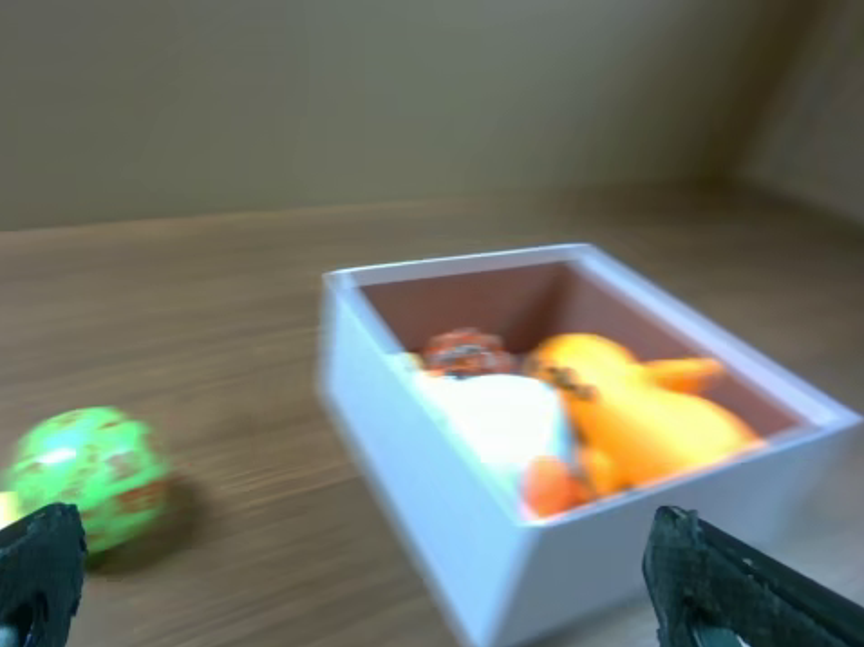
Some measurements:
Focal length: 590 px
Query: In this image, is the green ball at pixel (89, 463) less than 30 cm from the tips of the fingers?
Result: yes
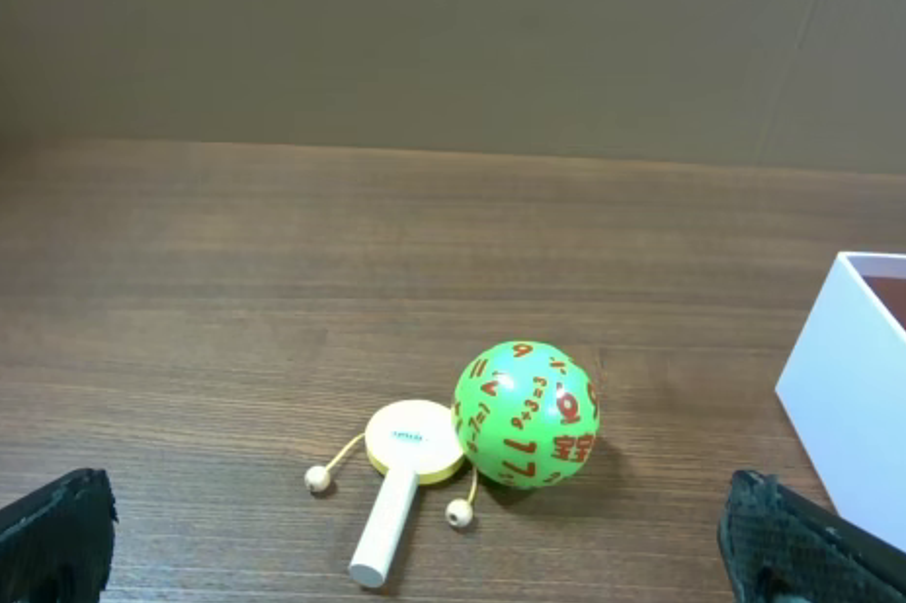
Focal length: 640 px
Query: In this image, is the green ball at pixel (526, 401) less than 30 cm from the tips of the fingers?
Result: yes
